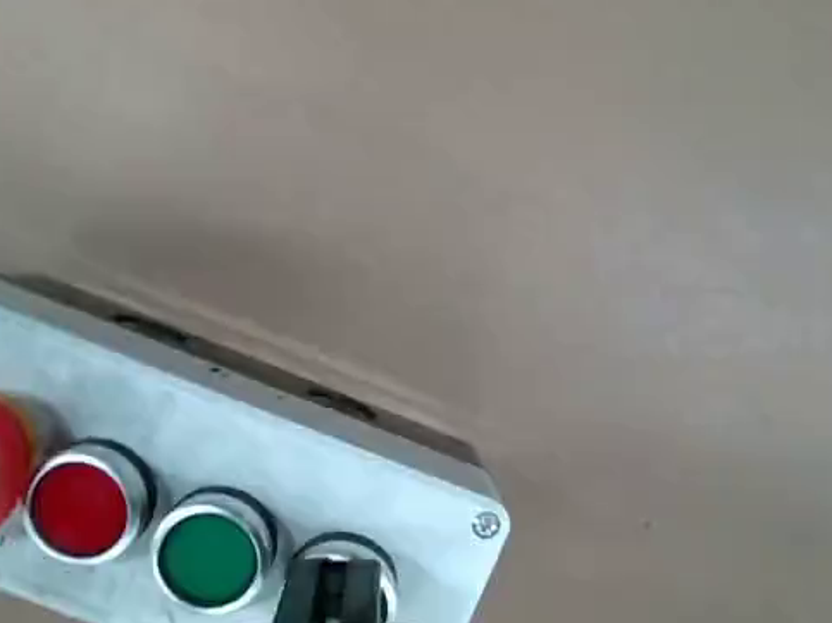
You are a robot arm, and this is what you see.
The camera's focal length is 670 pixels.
Query: Does the part of the control box at [61, 448] lie within pixel columns 0 to width / 2?
Result: yes
Query: To push the control box at [61, 448] off the farther of the photo's left and right edges, which side of it do I poke, right or left?
Result: left
